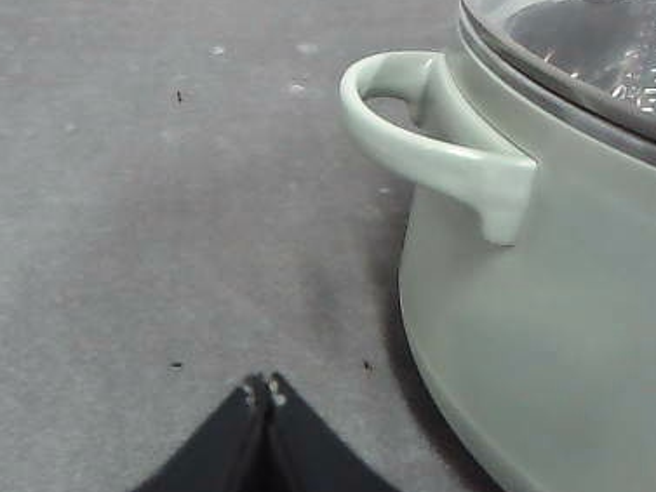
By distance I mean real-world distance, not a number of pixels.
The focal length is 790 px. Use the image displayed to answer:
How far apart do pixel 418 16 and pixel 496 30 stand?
442 millimetres

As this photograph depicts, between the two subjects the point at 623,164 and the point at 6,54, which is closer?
the point at 623,164

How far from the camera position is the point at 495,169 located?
7.80 inches

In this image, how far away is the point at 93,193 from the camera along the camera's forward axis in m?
0.395

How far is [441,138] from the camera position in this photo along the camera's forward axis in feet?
0.753

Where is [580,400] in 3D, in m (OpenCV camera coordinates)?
(0.063, 0.039, 0.206)

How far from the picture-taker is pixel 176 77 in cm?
52.1

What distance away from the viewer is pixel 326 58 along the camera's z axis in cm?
55.9

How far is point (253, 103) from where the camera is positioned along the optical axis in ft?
1.618

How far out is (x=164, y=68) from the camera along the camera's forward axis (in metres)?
0.531

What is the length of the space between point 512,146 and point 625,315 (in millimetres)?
49

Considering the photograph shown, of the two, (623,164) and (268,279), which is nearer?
(623,164)

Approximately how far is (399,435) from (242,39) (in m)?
0.384

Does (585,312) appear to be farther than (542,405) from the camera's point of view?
No

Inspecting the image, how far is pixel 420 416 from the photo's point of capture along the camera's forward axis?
0.942 ft

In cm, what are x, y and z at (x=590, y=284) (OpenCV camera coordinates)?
(6.1, 0.9, 19.2)

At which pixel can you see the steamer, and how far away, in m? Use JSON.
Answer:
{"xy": [601, 346], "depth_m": 0.195}

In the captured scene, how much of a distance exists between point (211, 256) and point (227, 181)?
2.64 inches
